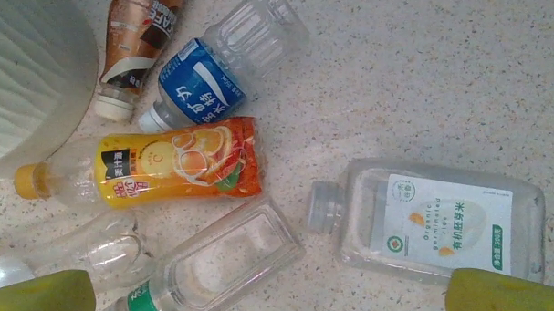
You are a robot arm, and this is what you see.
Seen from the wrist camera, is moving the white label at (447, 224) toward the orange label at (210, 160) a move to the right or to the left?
Left.
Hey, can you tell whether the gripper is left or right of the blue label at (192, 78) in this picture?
Right.
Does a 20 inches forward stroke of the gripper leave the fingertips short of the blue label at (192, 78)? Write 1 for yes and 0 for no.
0
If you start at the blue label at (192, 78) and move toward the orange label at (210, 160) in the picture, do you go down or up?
Down.
